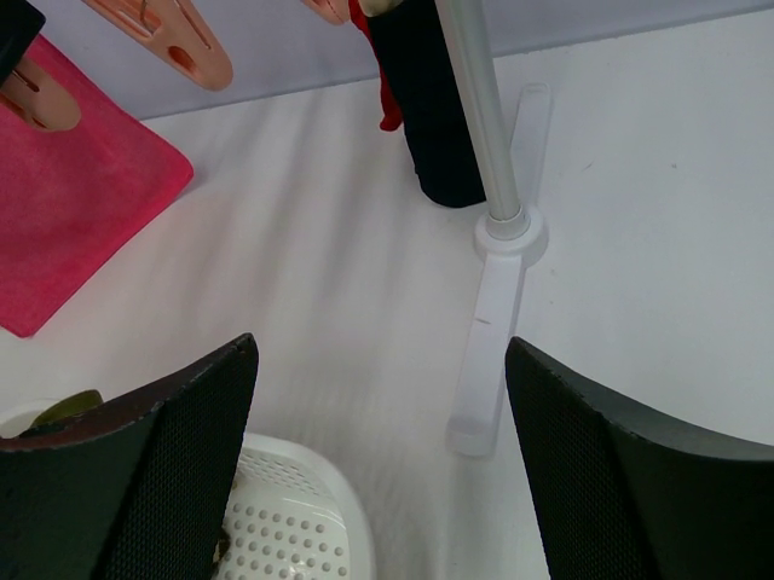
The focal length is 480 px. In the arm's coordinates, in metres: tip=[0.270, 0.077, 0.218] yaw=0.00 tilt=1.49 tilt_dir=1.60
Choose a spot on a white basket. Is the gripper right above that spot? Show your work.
White basket: pixel (296, 525)
Spot straight below the gripper: (485, 488)
Offset right in the image ≈ -0.133 m
Offset up in the image ≈ -0.017 m
Image right, in the arm's axes = (cos(yaw), sin(yaw)) = (cos(0.00), sin(0.00)) = (1.000, 0.000)
Image up, in the arm's axes = (-sin(yaw), cos(yaw)) = (0.000, 1.000)
Move = offset right × image right + offset up × image up = -0.133 × (1.000, 0.000) + (-0.017) × (0.000, 1.000) = (-0.133, -0.017) m
New position = tip + move = (0.270, 0.077) + (-0.133, -0.017) = (0.137, 0.060) m
Distance to move = √((-0.133)² + (-0.017)²) = 0.134 m
Lined up (within 0.02 m)? 0.134 ≥ 0.02, so no
